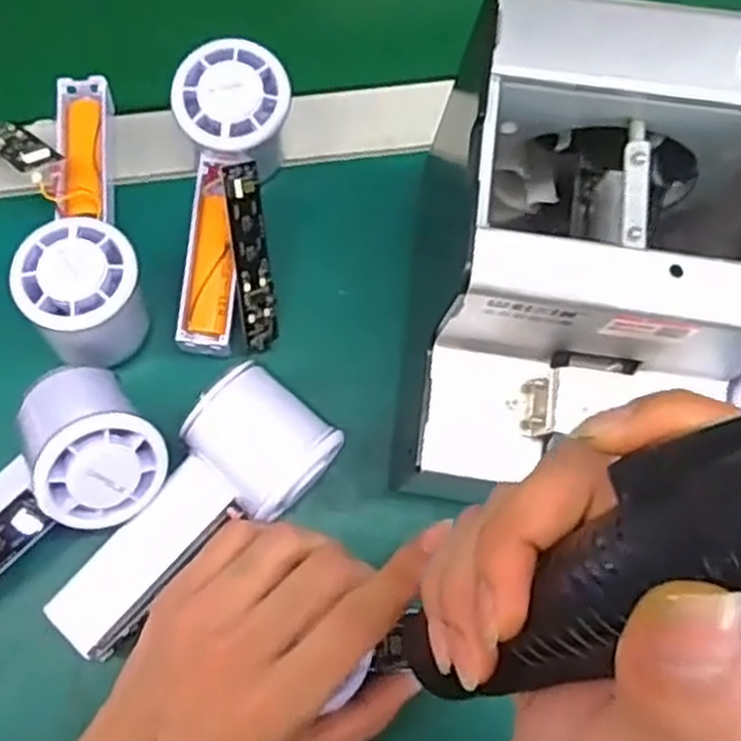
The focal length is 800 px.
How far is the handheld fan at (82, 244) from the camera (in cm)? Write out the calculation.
Edge pixels: (61, 79), (112, 367)
Physical size ≈ 15.0 cm
Size in pixels = √((112 − 61)² + (367 − 79)²) = 292 px
Distance from the camera = focal length × physical size ÷ size in pixels = 800 × 15.0 ÷ 292 = 41.1 cm
